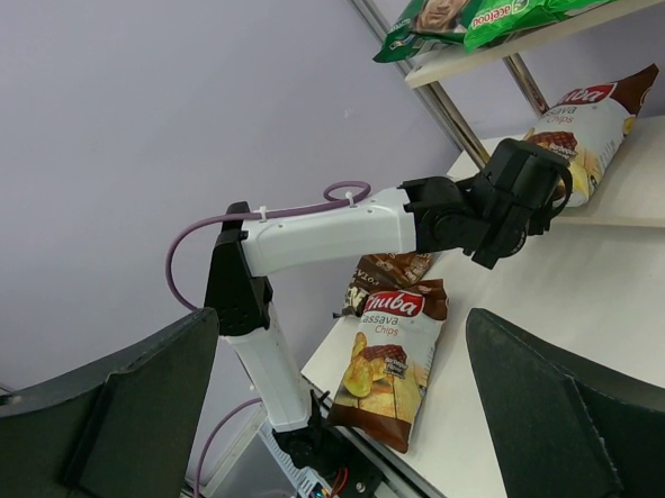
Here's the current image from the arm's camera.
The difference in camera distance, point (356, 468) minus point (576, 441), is 59.1 centimeters.
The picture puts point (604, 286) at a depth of 58.9 centimeters.
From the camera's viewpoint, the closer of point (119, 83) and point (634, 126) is point (634, 126).
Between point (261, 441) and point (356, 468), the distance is 28.6 centimeters.
